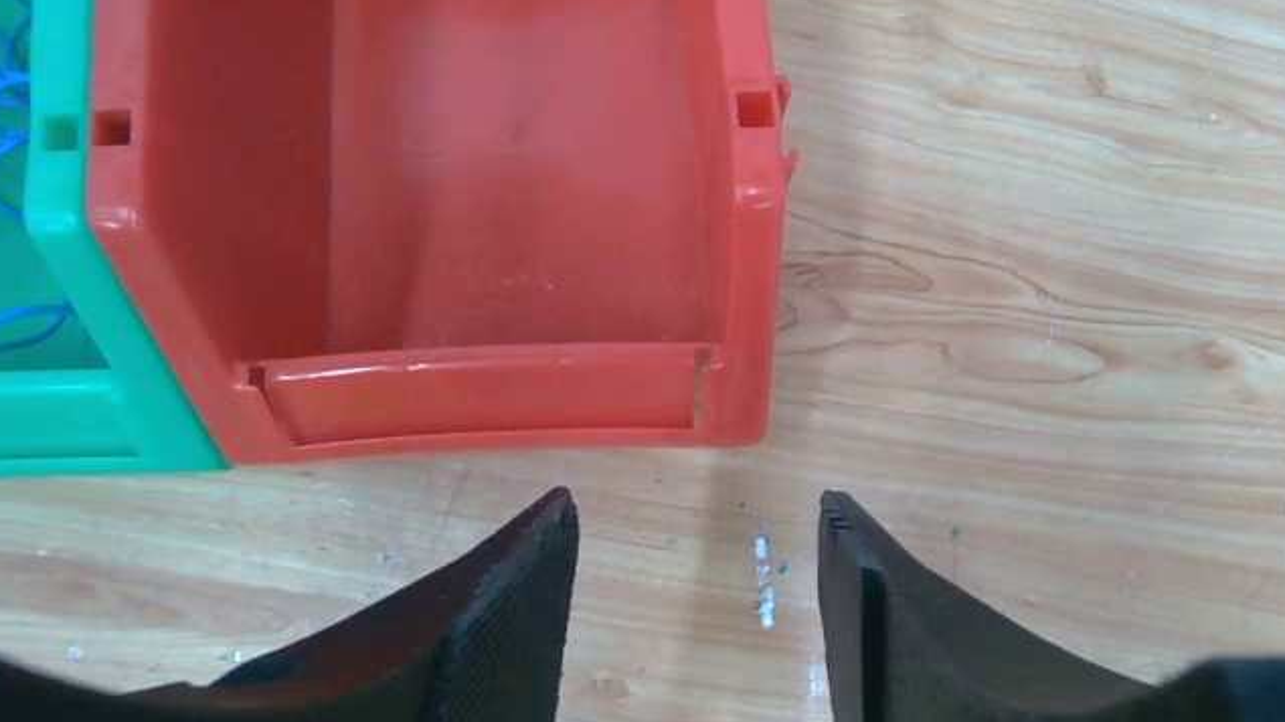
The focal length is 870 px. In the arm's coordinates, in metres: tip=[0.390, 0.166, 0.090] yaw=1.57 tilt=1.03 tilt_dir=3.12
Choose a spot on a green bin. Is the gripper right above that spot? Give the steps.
Green bin: pixel (9, 425)
Where the gripper would land: (701, 525)
Error right in the picture ≈ -0.146 m
Error up in the picture ≈ 0.019 m
Picture right, in the arm's axes = (cos(yaw), sin(yaw)) = (cos(1.57), sin(1.57)) = (0.001, 1.000)
Picture up, in the arm's axes = (-sin(yaw), cos(yaw)) = (-1.000, 0.001)
Move = error right × picture right + error up × picture up = -0.146 × (0.001, 1.000) + 0.019 × (-1.000, 0.001) = (-0.019, -0.146) m
Goal = tip + move = (0.390, 0.166) + (-0.019, -0.146) = (0.371, 0.020) m
Length of the move = √((-0.019)² + (-0.146)²) = 0.147 m
Lined up (within 0.02 m)? 0.147 ≥ 0.02, so no
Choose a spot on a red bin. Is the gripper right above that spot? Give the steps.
Red bin: pixel (492, 397)
Where the gripper would land: (701, 525)
Error right in the picture ≈ -0.045 m
Error up in the picture ≈ 0.026 m
Picture right, in the arm's axes = (cos(yaw), sin(yaw)) = (cos(1.57), sin(1.57)) = (0.001, 1.000)
Picture up, in the arm's axes = (-sin(yaw), cos(yaw)) = (-1.000, 0.001)
Move = error right × picture right + error up × picture up = -0.045 × (0.001, 1.000) + 0.026 × (-1.000, 0.001) = (-0.026, -0.045) m
Goal = tip + move = (0.390, 0.166) + (-0.026, -0.045) = (0.364, 0.121) m
Length of the move = √((-0.026)² + (-0.045)²) = 0.052 m
Lined up (within 0.02 m)? 0.052 ≥ 0.02, so no
